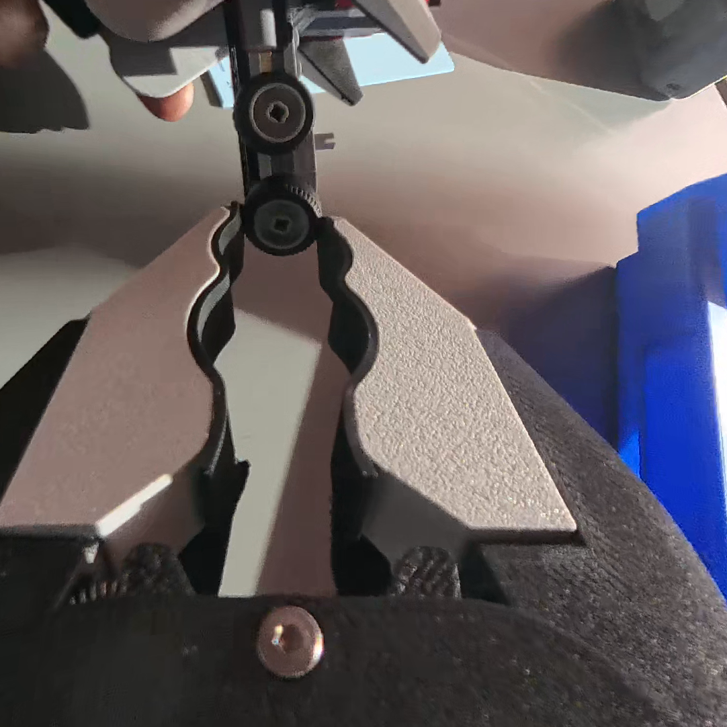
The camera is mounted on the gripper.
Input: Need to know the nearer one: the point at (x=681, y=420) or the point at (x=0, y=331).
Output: The point at (x=0, y=331)
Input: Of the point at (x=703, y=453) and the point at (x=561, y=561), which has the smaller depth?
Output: The point at (x=561, y=561)
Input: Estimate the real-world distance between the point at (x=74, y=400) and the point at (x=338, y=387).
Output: 12.0 cm
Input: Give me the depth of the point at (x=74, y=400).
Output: 7.6 cm
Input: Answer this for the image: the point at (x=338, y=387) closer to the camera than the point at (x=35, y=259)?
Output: No
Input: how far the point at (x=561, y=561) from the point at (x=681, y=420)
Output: 16.5 cm
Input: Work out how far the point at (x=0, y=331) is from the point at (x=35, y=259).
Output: 2.3 cm
